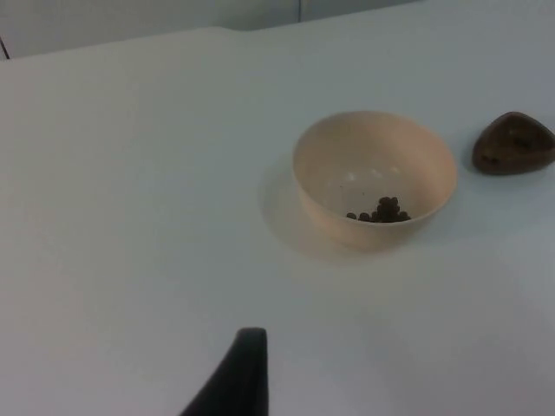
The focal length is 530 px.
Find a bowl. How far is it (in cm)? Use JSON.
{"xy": [357, 158], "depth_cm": 54.1}
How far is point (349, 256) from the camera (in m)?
0.49
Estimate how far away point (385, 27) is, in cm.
75.1
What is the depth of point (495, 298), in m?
0.46
